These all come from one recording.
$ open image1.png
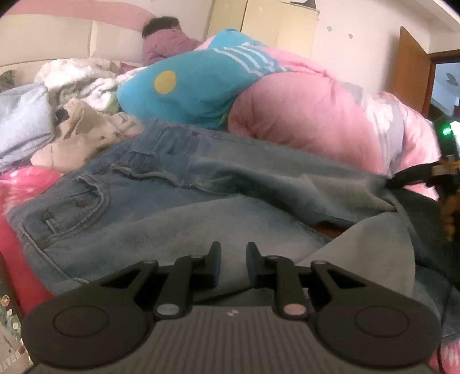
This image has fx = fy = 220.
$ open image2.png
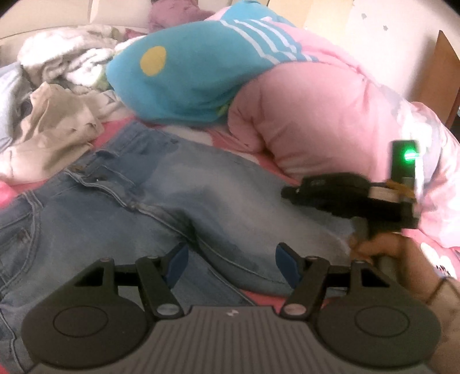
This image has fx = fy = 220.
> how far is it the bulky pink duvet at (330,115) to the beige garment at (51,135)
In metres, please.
0.418m
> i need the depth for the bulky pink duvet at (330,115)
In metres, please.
0.282m
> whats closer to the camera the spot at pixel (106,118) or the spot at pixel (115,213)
The spot at pixel (115,213)
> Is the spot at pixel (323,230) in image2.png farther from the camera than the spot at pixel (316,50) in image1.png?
No
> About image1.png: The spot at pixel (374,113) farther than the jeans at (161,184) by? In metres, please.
0.155m
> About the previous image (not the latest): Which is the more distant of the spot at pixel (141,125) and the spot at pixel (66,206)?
The spot at pixel (141,125)
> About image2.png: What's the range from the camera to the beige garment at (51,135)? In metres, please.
0.222m
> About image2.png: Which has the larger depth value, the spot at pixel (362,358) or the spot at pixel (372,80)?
The spot at pixel (372,80)
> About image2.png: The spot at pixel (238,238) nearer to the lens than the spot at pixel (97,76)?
Yes
